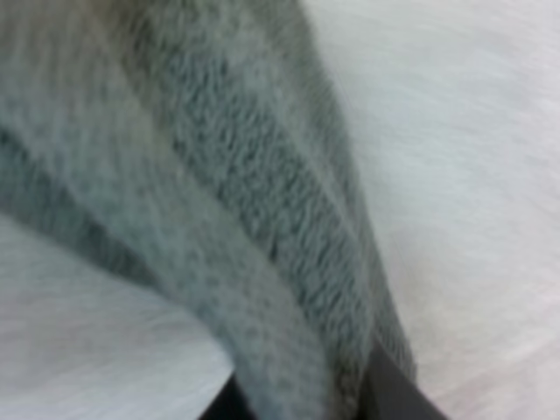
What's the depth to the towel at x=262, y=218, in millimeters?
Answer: The depth is 128mm.
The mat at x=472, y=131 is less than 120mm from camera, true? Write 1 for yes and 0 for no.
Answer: 0
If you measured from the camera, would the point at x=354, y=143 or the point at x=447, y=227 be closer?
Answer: The point at x=354, y=143, by the look of it.
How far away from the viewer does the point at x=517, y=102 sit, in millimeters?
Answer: It's about 262mm away.
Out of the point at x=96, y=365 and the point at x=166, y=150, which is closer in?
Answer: The nearer one is the point at x=166, y=150.
